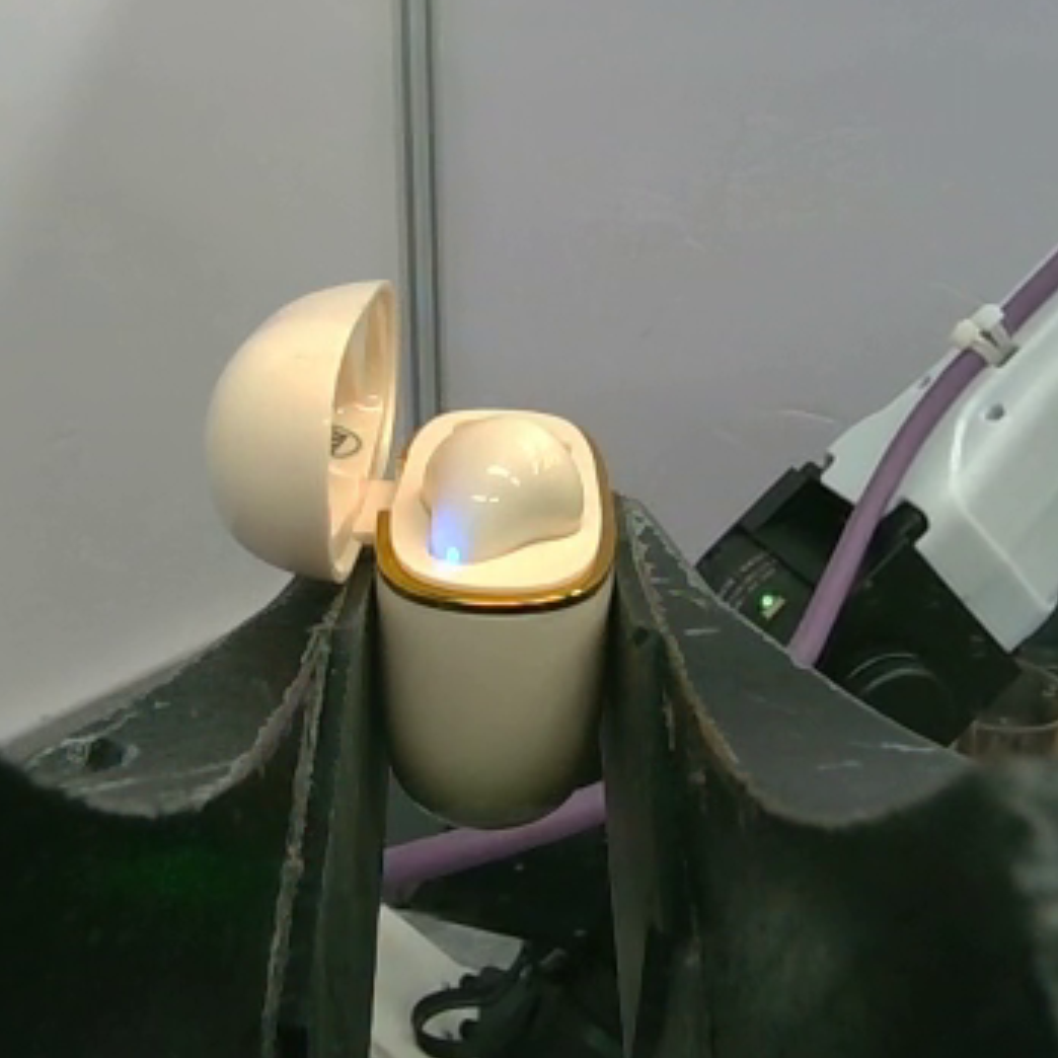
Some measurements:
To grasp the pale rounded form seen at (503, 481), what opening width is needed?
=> 1.4 cm
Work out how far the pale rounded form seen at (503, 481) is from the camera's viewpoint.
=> 11.0 cm
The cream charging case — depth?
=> 10.2 cm
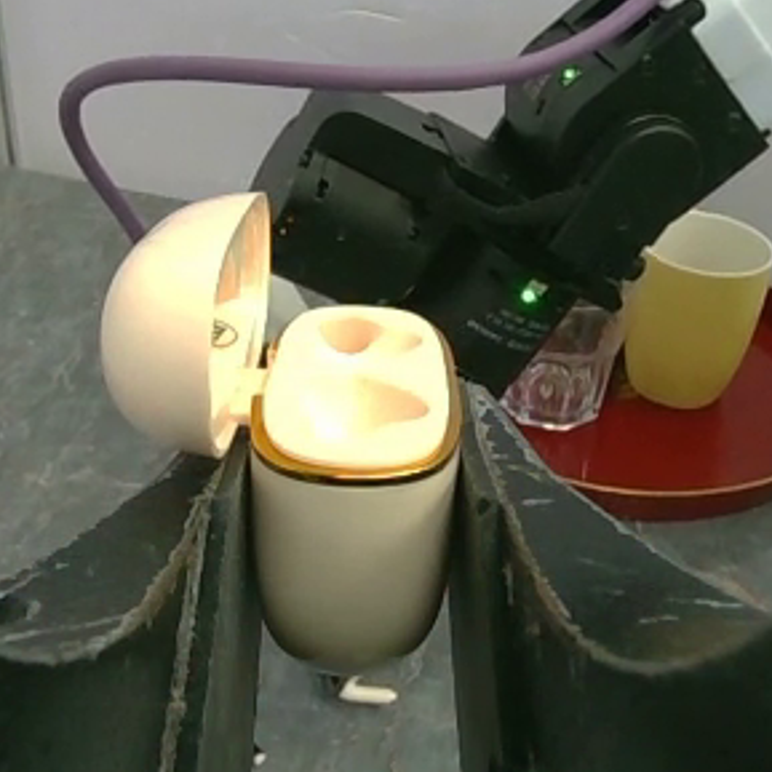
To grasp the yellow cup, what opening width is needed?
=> 7.4 cm
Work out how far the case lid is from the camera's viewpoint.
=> 10.4 cm
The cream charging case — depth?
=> 11.3 cm
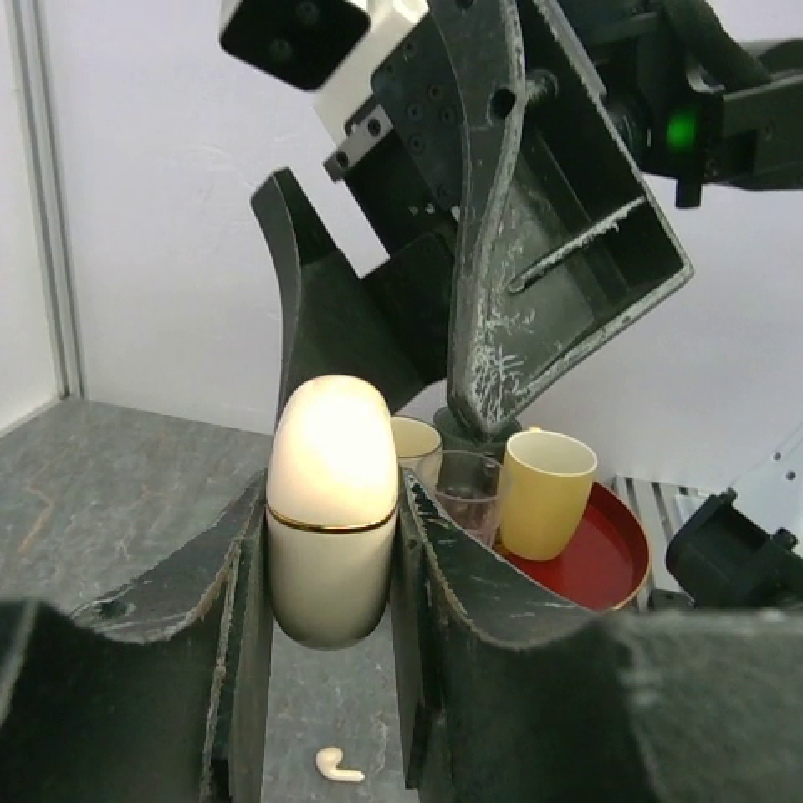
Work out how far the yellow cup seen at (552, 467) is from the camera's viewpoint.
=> 60.7 cm
